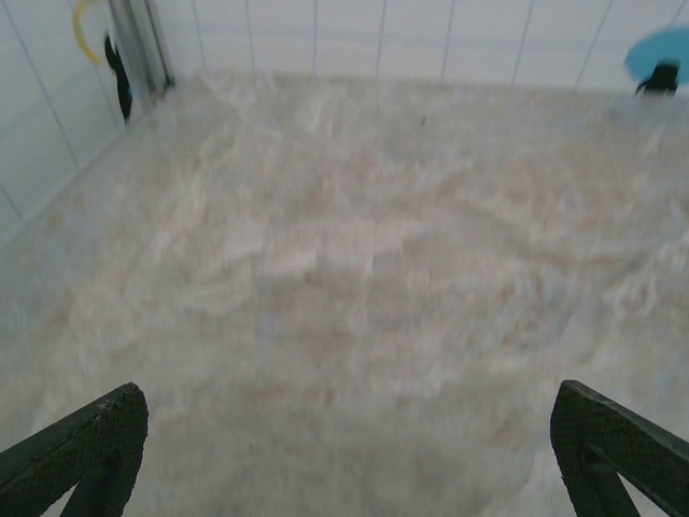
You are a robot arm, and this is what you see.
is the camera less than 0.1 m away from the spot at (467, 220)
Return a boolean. False
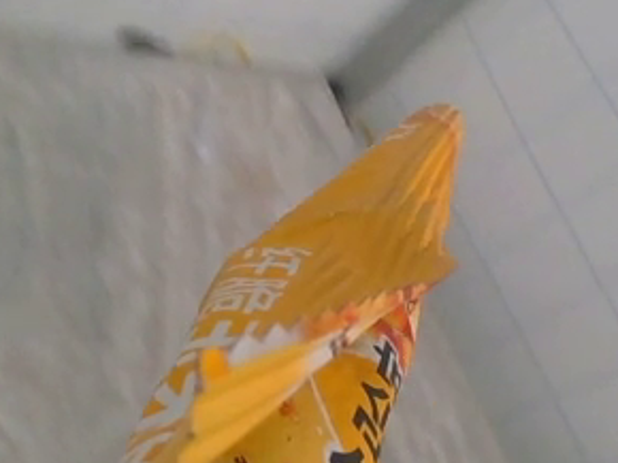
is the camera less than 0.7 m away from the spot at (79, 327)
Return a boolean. True
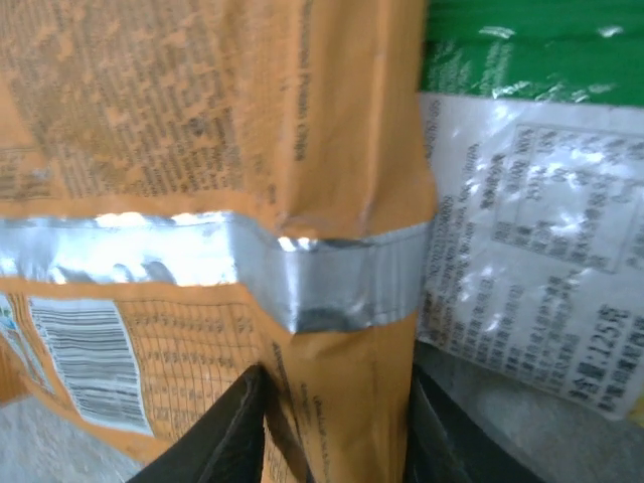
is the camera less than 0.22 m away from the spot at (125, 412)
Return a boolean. True
